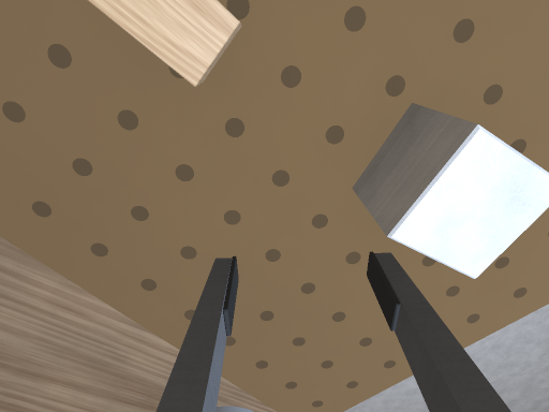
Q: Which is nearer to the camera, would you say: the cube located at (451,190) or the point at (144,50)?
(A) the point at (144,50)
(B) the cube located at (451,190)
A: B
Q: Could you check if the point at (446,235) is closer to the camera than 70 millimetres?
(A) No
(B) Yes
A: A
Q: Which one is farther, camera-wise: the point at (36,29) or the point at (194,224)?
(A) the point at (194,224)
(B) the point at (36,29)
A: A
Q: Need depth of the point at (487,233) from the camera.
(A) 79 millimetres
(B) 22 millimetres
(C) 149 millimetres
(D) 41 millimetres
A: C
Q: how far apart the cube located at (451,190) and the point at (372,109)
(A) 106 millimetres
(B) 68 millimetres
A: B
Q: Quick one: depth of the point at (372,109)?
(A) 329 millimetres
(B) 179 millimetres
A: B
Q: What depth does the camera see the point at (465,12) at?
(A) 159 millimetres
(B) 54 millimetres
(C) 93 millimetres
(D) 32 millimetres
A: A
